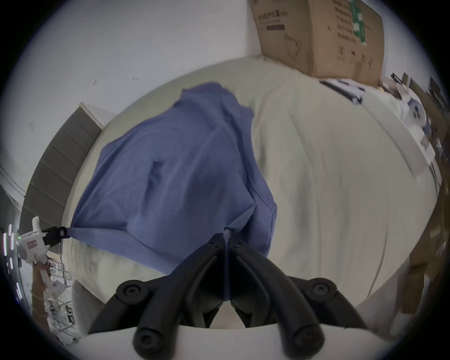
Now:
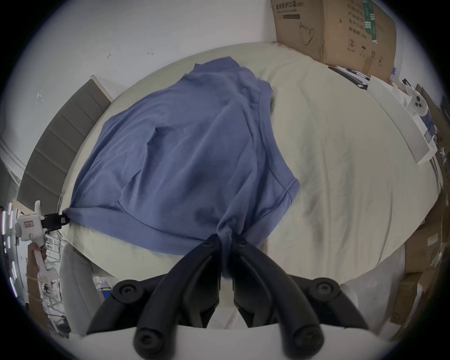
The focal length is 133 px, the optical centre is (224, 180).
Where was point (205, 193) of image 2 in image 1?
hidden
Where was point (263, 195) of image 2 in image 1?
hidden
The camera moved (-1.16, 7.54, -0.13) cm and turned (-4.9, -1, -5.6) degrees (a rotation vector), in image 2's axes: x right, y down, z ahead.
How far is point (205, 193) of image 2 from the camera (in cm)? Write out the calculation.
Match in image 1: hidden, so can't triangulate
Depth by eye ~ 16.6 cm
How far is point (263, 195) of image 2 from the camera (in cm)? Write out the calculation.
Match in image 1: hidden, so can't triangulate
Depth by eye ~ 14.4 cm
